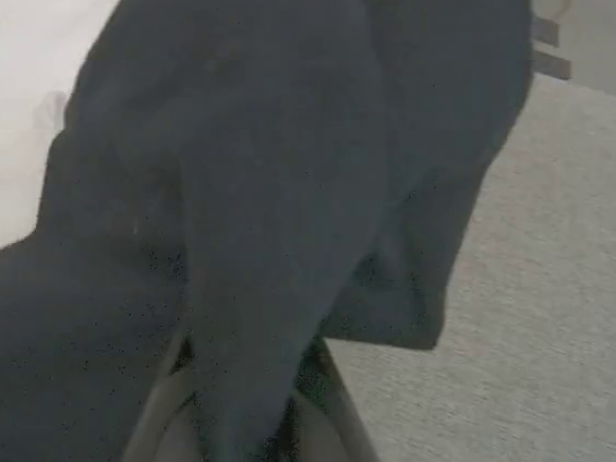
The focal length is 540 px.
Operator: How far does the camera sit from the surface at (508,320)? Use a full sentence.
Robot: The estimated depth of the surface at (508,320) from the camera is 23.2 centimetres.
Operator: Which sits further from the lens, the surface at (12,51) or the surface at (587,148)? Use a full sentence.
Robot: Seen from the camera, of the surface at (587,148) and the surface at (12,51) the further one is the surface at (587,148).
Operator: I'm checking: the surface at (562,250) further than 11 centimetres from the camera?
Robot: yep
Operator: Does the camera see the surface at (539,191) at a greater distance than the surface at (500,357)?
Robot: yep
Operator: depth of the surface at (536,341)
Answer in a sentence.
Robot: The distance from the camera to the surface at (536,341) comes out to 23.0 centimetres.
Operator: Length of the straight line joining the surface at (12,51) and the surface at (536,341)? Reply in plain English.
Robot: Straight-line distance, the surface at (12,51) to the surface at (536,341): 26.7 centimetres.
